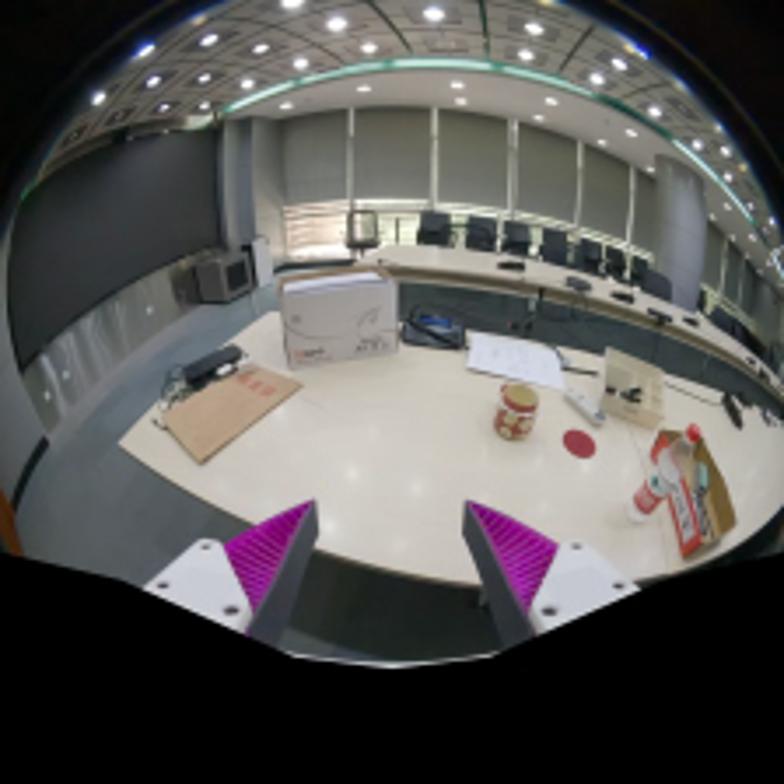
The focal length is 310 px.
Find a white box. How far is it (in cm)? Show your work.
Pixel: (341, 320)
Edges: (285, 324), (396, 310)
Apparent size = √((396 − 285)² + (324 − 310)²) = 112 px
Physical size ≈ 30.1 cm
Distance from the camera = focal length × physical size ÷ apparent size = 310 × 30.1 ÷ 112 = 83.3 cm
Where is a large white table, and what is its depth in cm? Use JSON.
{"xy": [369, 439], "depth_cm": 61.8}
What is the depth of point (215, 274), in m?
3.079
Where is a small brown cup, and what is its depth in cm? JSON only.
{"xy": [519, 411], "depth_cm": 56.9}
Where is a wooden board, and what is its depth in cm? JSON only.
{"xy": [232, 411], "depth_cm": 66.8}
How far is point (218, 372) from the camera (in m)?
0.787
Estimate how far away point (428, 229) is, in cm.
413.5
